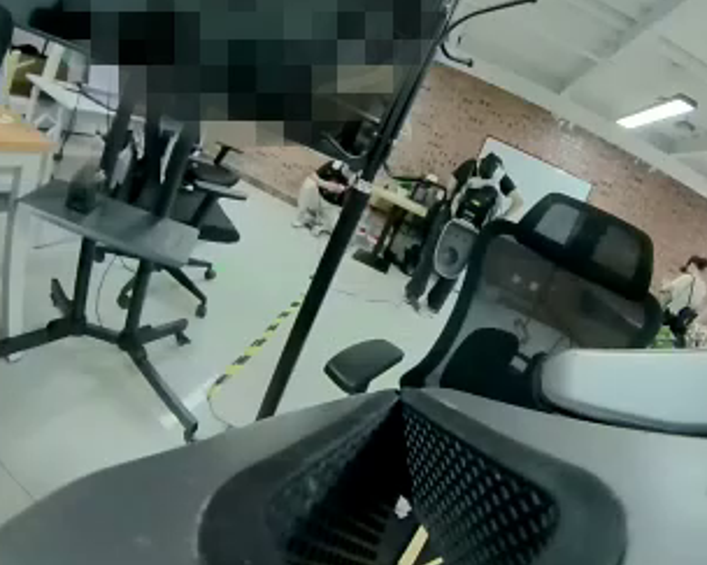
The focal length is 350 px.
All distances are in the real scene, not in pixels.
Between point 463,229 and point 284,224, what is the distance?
1894 mm

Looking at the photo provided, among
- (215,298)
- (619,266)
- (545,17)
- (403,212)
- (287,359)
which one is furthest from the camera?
(403,212)

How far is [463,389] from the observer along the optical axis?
0.92 meters

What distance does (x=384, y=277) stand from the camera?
11.168 ft

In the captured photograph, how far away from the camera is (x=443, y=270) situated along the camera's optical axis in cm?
287.5

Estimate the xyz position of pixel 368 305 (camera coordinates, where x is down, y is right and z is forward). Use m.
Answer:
(0.181, 0.113, 2.729)

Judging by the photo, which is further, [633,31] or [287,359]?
[633,31]

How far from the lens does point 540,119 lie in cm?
359.2

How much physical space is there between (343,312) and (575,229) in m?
1.83

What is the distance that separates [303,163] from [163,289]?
296.6 centimetres

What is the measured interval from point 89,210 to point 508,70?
14.512 ft

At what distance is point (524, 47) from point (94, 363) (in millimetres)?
4419

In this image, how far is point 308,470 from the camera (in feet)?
0.24

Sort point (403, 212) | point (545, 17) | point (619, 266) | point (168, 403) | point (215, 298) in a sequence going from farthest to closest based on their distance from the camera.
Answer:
point (403, 212) → point (545, 17) → point (215, 298) → point (168, 403) → point (619, 266)

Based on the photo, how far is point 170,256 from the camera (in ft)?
2.93

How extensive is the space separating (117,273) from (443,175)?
3497 mm

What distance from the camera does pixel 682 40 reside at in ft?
5.14

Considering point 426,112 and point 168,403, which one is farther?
point 426,112

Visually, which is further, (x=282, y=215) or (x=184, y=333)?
(x=282, y=215)

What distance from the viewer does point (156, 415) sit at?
114.1 centimetres

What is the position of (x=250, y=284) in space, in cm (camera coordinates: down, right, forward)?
(2.5, -65.9, 225.8)

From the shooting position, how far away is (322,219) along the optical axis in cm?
390.1

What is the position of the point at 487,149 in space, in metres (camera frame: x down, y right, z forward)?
(-1.292, 1.317, 3.119)
